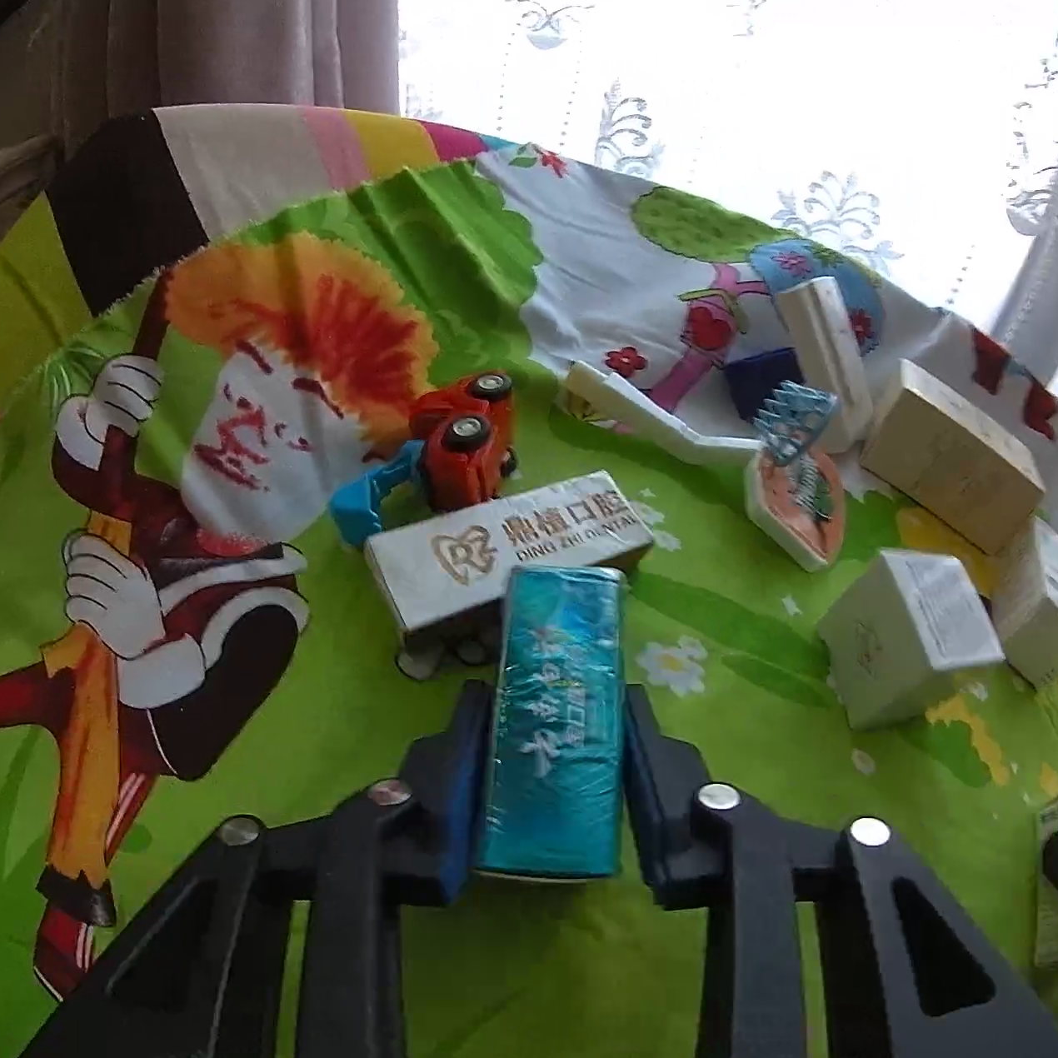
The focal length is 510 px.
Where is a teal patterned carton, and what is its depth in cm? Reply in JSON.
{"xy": [552, 774], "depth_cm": 9.0}
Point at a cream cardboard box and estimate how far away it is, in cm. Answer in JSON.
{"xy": [909, 624], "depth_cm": 11.2}
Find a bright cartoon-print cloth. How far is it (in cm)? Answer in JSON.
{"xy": [307, 326], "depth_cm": 14.5}
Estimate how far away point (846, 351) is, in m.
0.201
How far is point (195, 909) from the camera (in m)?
0.048
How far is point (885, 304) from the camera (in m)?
0.238
